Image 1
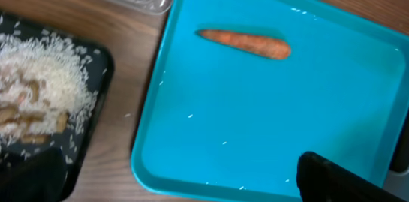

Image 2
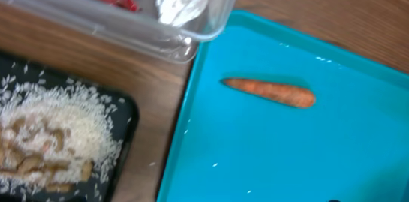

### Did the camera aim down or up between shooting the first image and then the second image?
up

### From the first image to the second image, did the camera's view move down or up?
up

